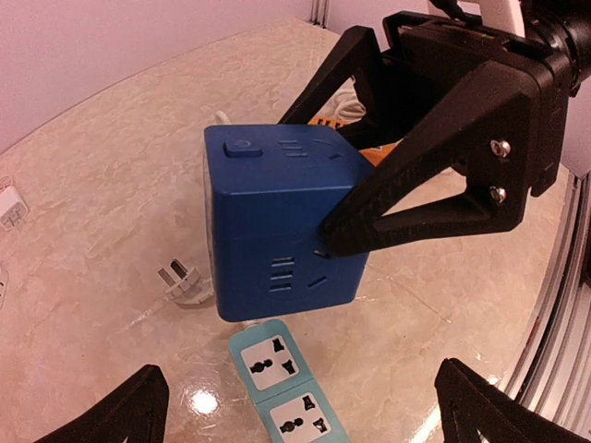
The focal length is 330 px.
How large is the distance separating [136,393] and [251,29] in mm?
744

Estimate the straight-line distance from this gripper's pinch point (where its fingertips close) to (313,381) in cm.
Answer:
13.9

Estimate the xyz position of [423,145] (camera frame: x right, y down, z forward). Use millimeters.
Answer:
(36, -22, 86)

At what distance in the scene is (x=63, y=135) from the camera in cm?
40.6

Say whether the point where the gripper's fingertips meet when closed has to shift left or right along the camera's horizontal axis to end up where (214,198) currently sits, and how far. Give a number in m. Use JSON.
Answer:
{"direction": "left", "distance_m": 0.025}

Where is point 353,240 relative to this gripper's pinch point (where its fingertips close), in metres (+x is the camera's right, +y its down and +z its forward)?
(0.017, -0.045, 0.010)

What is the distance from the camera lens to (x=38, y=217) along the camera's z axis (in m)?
0.32

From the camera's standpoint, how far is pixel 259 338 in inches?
9.22

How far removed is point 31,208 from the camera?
1.057 ft

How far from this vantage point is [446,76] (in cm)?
11.0

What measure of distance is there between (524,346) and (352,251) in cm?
29.5

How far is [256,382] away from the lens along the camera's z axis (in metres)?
0.21

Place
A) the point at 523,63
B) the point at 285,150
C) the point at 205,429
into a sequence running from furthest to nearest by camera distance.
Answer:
the point at 205,429, the point at 285,150, the point at 523,63

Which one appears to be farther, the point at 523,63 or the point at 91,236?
the point at 91,236

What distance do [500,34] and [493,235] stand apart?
0.32 meters

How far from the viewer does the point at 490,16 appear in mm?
89

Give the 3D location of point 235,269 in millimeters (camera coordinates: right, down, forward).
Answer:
(-20, 16, 106)

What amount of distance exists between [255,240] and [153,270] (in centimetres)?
23.1

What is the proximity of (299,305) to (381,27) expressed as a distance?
0.75 meters

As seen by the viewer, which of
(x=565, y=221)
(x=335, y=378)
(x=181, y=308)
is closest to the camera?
(x=335, y=378)

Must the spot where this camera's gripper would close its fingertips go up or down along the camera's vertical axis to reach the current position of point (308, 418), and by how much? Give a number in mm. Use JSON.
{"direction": "down", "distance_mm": 87}

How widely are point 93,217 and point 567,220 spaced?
0.64 meters

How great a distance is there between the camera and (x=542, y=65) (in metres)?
0.07

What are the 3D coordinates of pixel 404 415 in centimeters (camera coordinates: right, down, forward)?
(9.0, 16.1, 22.8)

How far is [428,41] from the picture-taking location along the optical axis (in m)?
0.11

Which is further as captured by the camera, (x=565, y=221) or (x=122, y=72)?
(x=122, y=72)

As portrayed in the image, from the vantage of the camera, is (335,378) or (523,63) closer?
(523,63)
